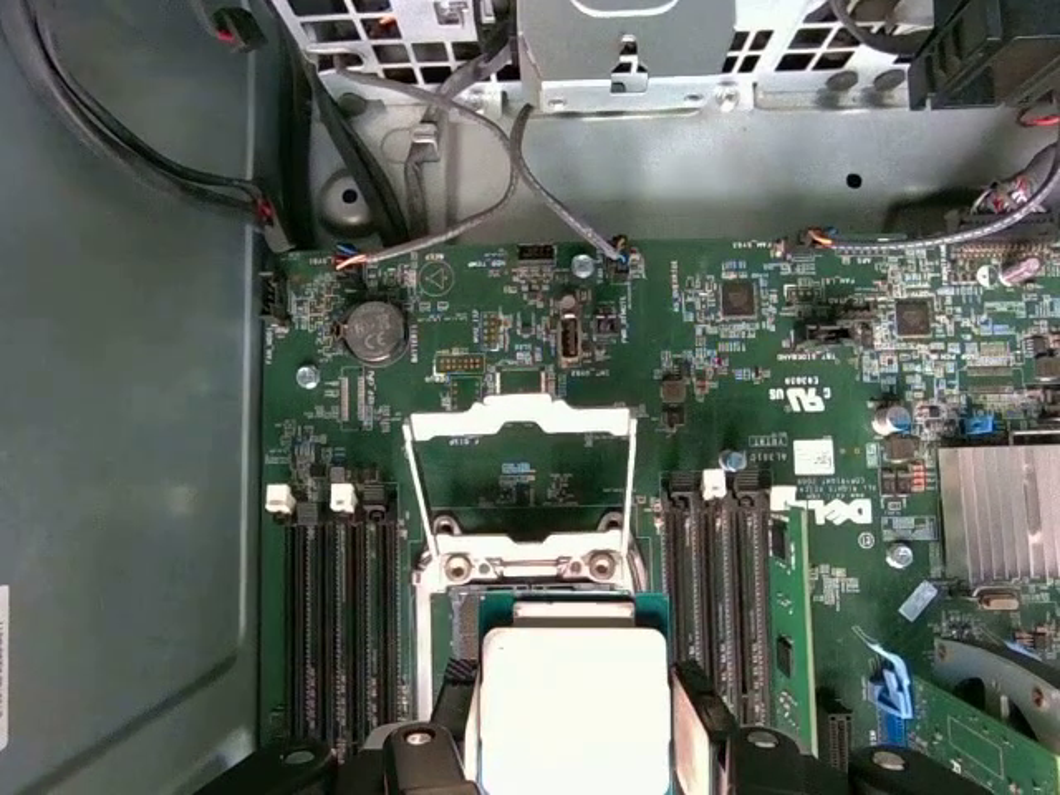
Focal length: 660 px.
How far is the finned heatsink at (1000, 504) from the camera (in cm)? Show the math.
Actual size ~ 4.1 cm
Opposite edges: (998, 445), (1004, 578)
Size in the image = sqrt((1004 - 998)**2 + (578 - 445)**2) = 133 px
Depth = focal length * actual size / size in the image = 660 * 4.1 / 133 = 20.3 cm
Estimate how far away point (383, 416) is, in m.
0.222
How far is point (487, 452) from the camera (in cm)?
22.0
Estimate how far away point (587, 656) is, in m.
0.145
